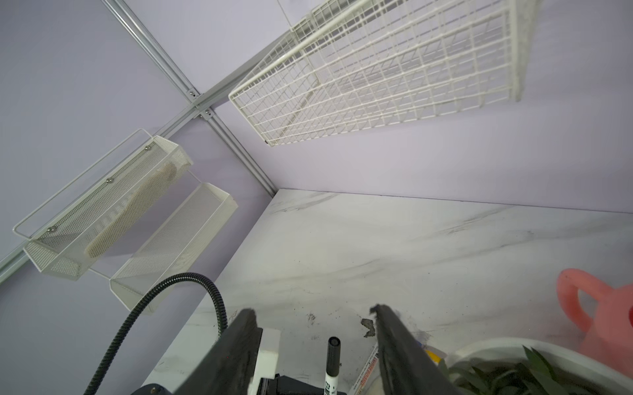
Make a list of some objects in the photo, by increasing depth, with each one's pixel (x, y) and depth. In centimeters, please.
- green plant: [536, 376], 14.8 cm
- black and white marker: [333, 364], 22.6 cm
- white wire basket: [66, 217], 50.3 cm
- white wire basket: [172, 249], 62.5 cm

